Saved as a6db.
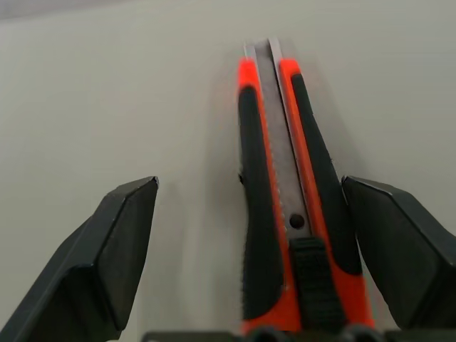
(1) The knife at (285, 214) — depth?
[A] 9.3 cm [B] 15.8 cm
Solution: A
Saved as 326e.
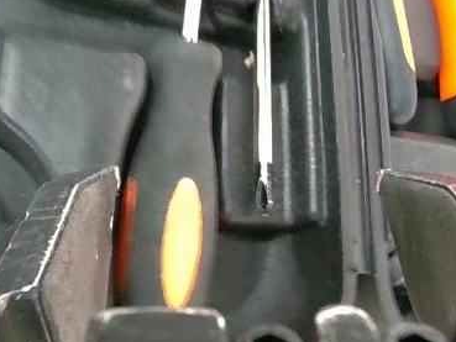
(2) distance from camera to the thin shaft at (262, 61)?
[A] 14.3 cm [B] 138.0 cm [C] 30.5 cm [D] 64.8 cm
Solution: A
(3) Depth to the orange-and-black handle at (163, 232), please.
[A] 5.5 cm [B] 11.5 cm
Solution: B
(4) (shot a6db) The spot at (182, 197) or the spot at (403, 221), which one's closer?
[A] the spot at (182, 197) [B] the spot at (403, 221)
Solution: B
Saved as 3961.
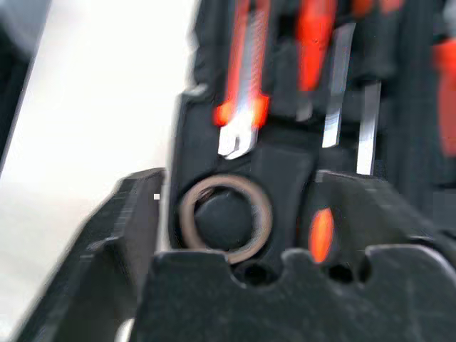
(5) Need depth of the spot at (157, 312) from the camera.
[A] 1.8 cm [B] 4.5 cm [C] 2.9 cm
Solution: B
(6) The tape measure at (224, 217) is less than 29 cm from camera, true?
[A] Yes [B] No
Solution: A
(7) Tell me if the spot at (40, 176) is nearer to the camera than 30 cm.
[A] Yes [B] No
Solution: A
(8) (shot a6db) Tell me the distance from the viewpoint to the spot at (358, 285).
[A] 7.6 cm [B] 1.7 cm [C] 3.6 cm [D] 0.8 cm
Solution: A
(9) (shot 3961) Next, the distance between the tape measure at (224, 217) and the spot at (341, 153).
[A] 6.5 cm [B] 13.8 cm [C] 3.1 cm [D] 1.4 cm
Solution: A
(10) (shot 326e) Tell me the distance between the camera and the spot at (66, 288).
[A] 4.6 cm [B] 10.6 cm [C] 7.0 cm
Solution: C
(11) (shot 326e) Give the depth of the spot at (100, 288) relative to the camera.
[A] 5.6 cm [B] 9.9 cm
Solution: B
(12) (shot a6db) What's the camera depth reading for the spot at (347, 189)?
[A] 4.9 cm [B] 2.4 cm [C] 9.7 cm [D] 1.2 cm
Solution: C
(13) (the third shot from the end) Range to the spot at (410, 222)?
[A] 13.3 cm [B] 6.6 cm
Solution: B
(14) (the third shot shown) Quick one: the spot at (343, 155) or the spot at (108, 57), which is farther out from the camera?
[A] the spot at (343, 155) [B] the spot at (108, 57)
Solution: B
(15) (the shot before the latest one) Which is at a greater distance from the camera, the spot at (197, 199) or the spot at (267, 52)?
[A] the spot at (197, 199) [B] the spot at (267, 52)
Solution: B
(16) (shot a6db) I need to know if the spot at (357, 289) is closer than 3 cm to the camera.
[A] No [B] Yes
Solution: A
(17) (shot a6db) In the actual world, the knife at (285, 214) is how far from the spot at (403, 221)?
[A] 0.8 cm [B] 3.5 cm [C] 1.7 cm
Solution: B
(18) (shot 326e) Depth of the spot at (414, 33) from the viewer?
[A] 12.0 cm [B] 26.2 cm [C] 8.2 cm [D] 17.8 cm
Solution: D
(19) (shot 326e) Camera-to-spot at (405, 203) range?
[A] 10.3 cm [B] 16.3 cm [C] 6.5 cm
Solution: A
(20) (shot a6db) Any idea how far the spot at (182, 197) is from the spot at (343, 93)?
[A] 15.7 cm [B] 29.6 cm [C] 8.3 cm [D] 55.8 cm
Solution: C
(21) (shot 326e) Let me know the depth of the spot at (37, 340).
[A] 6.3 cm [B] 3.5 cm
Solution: A
